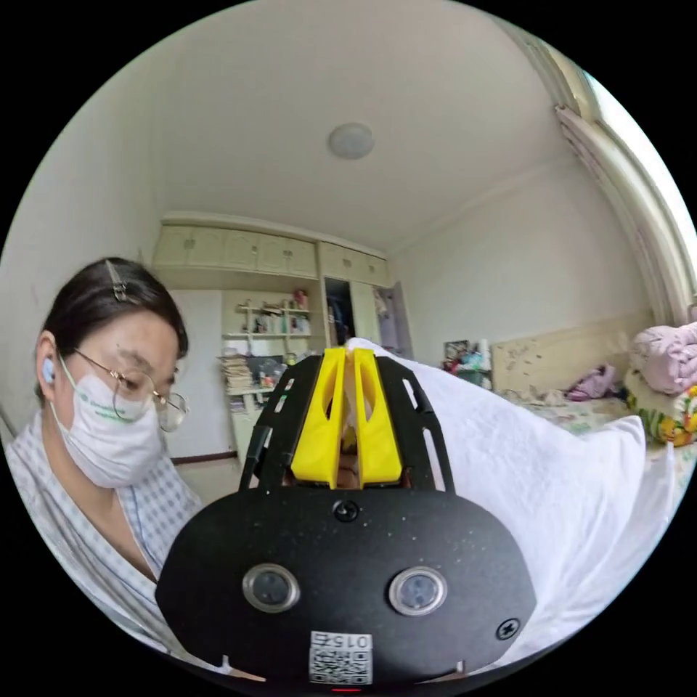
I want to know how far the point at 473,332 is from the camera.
The point at 473,332 is at a depth of 2.08 m.
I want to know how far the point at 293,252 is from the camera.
The point at 293,252 is at a depth of 2.35 m.
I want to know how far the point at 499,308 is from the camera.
The point at 499,308 is at a depth of 1.79 m.
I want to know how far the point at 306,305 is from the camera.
The point at 306,305 is at a depth of 2.71 m.
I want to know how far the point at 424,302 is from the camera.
The point at 424,302 is at a depth of 2.60 m.
